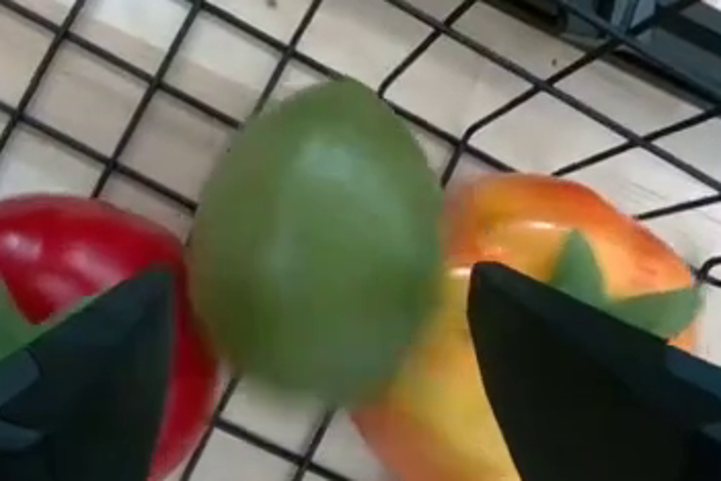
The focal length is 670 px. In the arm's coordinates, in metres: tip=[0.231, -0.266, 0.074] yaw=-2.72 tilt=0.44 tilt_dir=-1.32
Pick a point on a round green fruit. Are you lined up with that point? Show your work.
Round green fruit: pixel (313, 247)
Where the gripper would land: (336, 296)
Gap right in the image ≈ -0.005 m
Gap up in the image ≈ 0.009 m
Image right, in the arm's axes = (cos(yaw), sin(yaw)) = (cos(-2.72), sin(-2.72)) = (-0.912, -0.409)
Image up, in the arm's axes = (-sin(yaw), cos(yaw)) = (0.409, -0.912)
Move = gap right · image right + gap up · image up = -0.005 · (-0.912, -0.409) + 0.009 · (0.409, -0.912) = (0.008, -0.006) m
Target = tip + move = (0.231, -0.266) + (0.008, -0.006) = (0.239, -0.272) m
Length of the move = √(0.008² + (-0.006)²) = 0.010 m
Lined up (within 0.02 m)? 0.010 < 0.02, so yes
